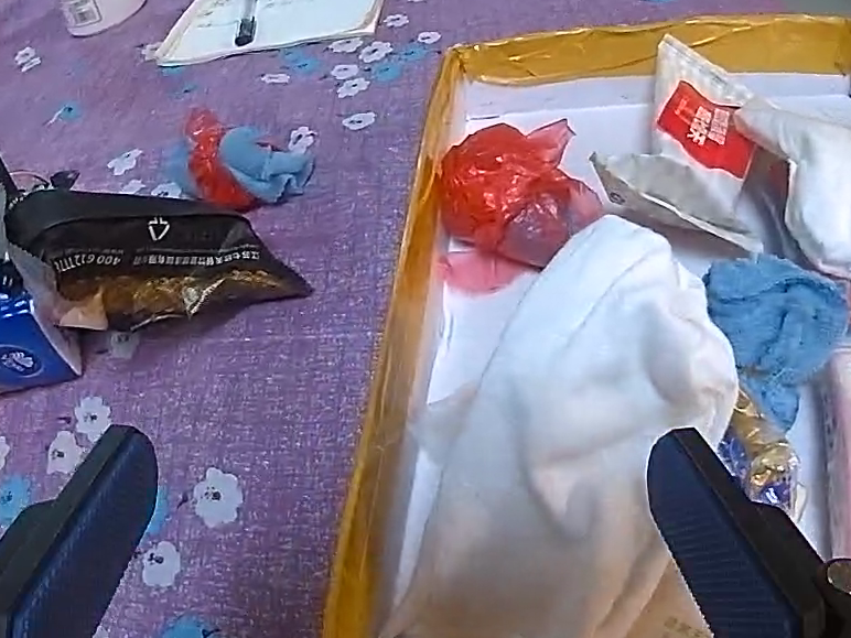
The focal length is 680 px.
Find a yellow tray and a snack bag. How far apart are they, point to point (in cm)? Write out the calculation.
Yellow tray: pixel (401, 322), depth ~ 21.5 cm
Snack bag: pixel (159, 256), depth ~ 24.9 cm
Gap across the image ~ 9.5 cm
Depth gap = 24.9 - 21.5 = 3.4 cm
Distance = sqrt(gap across the image**2 + depth gap**2) = sqrt(9.5**2 + 3.4**2) = 10.1 cm
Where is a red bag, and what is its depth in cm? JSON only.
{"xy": [501, 190], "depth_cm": 25.5}
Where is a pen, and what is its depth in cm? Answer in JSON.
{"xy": [248, 11], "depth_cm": 51.9}
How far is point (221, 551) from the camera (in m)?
0.199
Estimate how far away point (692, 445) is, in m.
0.100
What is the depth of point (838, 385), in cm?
16.8
